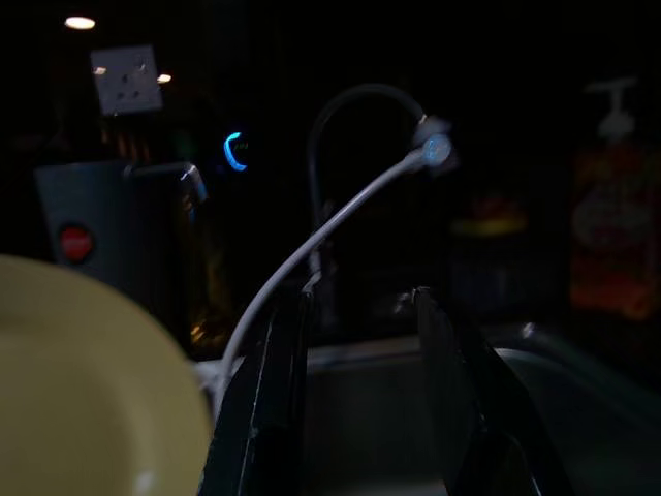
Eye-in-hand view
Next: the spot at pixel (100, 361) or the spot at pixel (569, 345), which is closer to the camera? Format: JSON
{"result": "spot at pixel (100, 361)"}
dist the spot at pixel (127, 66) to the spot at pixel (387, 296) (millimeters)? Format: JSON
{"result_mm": 462}
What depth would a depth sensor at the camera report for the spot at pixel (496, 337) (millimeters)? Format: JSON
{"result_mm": 530}
